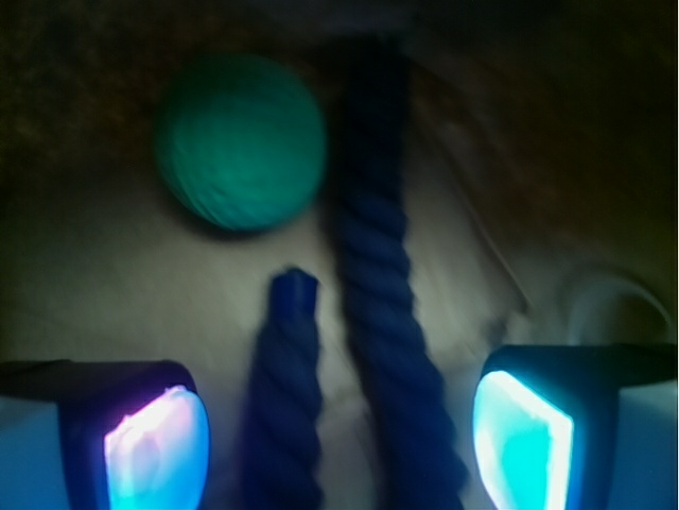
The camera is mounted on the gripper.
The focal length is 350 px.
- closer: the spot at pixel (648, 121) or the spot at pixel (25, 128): the spot at pixel (25, 128)
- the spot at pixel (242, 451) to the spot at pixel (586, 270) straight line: 0.11 metres
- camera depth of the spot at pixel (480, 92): 0.10 metres
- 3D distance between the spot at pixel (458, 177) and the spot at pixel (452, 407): 0.06 metres
